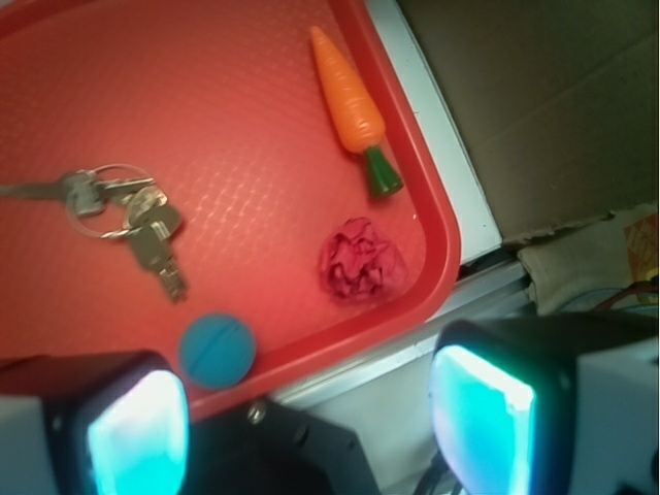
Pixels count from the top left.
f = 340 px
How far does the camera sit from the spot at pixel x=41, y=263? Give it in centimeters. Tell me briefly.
Depth: 19.3 cm.
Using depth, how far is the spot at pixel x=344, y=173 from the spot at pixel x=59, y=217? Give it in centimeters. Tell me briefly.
roughly 18.0 cm
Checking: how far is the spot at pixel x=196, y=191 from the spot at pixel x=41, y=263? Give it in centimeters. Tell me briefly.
Just about 10.2 cm.
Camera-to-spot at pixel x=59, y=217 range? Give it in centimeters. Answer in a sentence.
Its depth is about 19.7 cm.
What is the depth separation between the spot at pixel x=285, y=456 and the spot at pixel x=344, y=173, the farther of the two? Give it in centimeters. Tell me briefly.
By about 3.9 cm.
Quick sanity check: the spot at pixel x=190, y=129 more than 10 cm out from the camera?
yes
